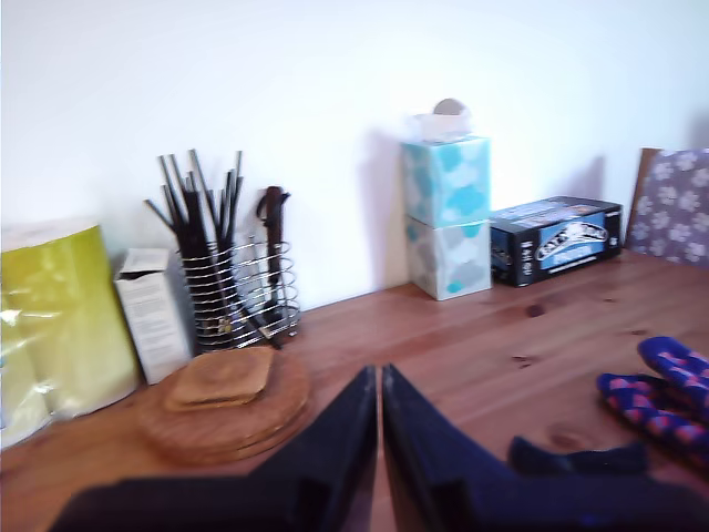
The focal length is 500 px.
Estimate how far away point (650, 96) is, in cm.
102.6
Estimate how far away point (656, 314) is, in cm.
67.7
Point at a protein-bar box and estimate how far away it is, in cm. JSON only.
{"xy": [545, 238], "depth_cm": 80.7}
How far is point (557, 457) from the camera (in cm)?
36.7
